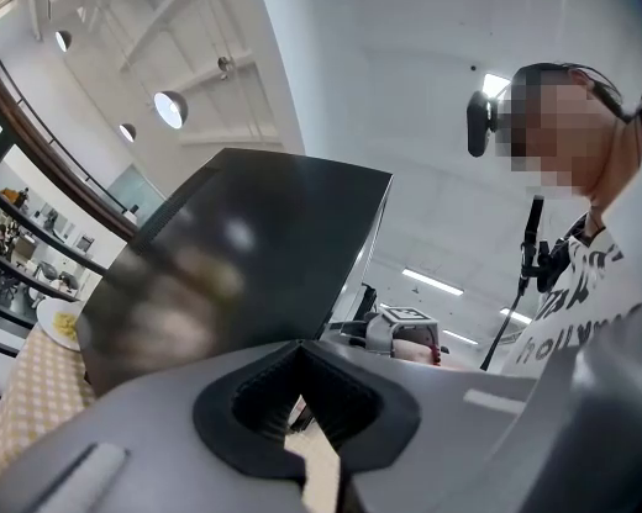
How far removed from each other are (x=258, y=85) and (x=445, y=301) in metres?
6.944

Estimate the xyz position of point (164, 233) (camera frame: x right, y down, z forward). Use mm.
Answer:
(-231, -34, 222)

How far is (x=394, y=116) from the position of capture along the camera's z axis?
2.073m

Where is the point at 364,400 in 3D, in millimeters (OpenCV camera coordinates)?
(18, 57, 64)

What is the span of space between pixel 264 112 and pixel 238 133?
2.868 feet

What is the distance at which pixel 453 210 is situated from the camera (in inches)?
112.56

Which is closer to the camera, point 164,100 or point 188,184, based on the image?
point 188,184

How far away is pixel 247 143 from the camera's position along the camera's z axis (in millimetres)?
3177

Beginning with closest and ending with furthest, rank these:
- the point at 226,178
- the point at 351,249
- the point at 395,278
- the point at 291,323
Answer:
the point at 291,323 < the point at 351,249 < the point at 226,178 < the point at 395,278

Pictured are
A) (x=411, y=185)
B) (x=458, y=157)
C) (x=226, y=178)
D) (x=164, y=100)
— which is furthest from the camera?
(x=411, y=185)

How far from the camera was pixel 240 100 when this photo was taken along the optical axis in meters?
2.379

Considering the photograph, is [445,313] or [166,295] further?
[445,313]

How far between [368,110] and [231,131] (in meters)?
2.625

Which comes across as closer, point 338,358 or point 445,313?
point 338,358

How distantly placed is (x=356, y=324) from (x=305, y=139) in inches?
57.22

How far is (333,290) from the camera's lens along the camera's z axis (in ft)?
0.540

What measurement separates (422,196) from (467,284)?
298.5cm

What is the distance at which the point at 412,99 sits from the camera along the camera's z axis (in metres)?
1.788

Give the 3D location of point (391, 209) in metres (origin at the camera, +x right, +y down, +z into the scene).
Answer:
(1.361, -0.900, 3.414)

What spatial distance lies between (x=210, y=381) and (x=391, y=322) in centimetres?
20.9

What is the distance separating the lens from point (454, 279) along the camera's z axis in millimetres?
4279

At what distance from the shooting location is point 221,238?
205 millimetres

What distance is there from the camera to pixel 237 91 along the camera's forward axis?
2.236 m
